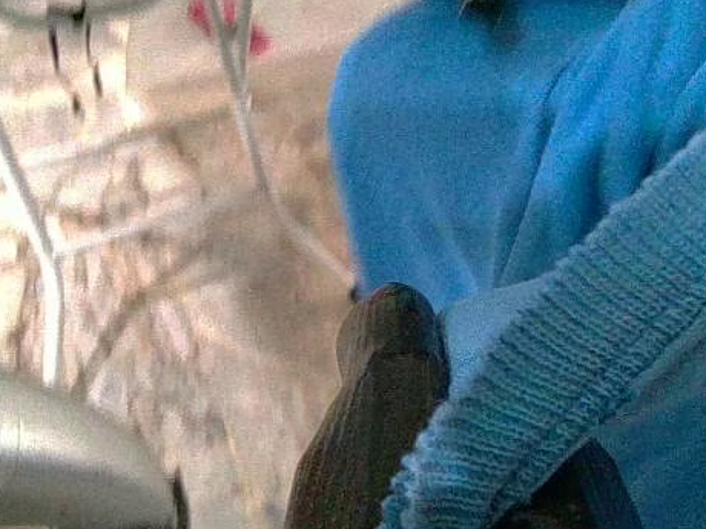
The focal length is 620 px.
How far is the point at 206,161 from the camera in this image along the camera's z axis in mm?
1223

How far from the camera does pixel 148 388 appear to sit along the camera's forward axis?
3.035 feet

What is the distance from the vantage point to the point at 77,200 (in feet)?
3.815

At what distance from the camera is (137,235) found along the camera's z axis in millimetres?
1101

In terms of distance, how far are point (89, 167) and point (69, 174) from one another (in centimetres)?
3.7

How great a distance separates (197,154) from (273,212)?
22.2 cm

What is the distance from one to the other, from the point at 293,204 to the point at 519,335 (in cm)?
109.6

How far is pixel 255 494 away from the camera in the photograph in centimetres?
83.2

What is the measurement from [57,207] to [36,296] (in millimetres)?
212

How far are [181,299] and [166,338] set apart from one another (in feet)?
0.237

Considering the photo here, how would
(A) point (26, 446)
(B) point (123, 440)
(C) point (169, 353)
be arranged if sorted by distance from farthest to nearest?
(C) point (169, 353) → (B) point (123, 440) → (A) point (26, 446)

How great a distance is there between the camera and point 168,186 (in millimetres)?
1183

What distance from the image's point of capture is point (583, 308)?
0.059 meters

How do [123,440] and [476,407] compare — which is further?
[123,440]

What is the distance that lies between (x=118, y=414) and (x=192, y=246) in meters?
0.319

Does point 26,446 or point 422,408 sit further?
point 26,446

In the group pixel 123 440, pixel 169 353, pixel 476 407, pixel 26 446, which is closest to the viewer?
pixel 476 407

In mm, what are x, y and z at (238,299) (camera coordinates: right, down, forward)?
(-185, 60, 1022)

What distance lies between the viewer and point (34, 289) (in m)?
1.020

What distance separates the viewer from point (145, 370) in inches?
37.11

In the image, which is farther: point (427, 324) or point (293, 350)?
point (293, 350)

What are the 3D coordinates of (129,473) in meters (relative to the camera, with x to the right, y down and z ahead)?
(-0.162, 0.153, 0.453)

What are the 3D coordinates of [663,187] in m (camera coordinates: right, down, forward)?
(0.030, -0.007, 0.059)
